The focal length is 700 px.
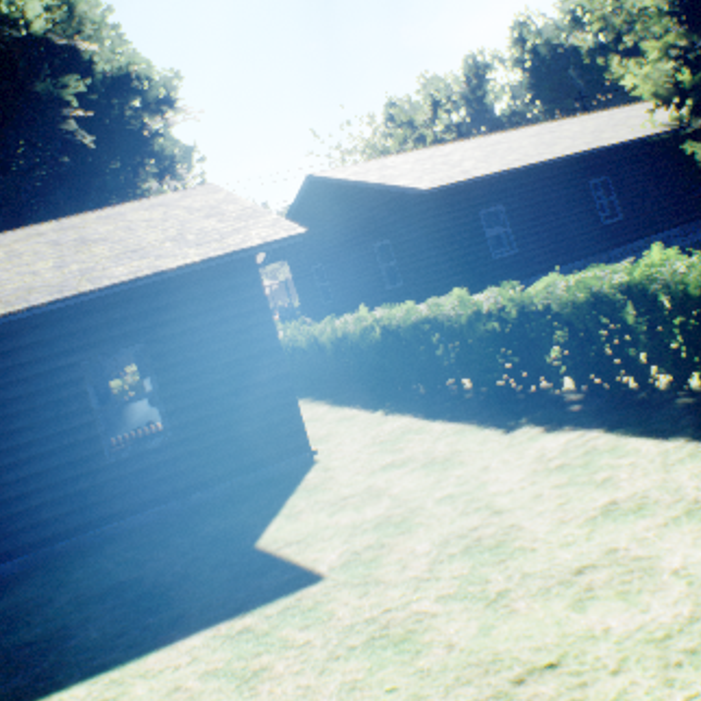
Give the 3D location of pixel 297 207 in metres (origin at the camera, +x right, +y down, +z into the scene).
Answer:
(-2.11, -5.59, 26.41)

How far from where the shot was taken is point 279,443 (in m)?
11.6

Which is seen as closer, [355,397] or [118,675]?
[118,675]

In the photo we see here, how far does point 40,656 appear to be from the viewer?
7.30 meters

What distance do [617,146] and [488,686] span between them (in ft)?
77.6

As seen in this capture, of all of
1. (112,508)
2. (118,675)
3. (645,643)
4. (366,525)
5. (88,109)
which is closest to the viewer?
(645,643)

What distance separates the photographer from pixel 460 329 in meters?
12.6

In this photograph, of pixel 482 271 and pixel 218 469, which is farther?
pixel 482 271

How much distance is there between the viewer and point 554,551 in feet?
21.2

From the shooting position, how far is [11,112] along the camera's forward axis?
2056 centimetres

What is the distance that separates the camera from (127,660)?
21.9ft

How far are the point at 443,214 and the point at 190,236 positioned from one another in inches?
447

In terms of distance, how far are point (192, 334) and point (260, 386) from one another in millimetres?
1396

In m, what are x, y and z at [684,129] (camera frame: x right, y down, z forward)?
(11.81, -7.94, 24.75)

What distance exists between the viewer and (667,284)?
8861 millimetres

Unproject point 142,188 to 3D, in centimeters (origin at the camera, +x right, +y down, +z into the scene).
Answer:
(-975, -760, 3115)

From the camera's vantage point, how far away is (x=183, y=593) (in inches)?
310

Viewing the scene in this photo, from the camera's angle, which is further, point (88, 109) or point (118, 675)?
point (88, 109)

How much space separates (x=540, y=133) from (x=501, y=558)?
23.9 metres

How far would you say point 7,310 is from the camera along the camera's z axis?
30.0 feet

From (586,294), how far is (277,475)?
18.2ft

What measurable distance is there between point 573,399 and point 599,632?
20.8 feet

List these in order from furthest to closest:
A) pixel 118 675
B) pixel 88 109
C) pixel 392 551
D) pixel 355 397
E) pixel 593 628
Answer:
pixel 88 109 > pixel 355 397 > pixel 392 551 > pixel 118 675 > pixel 593 628
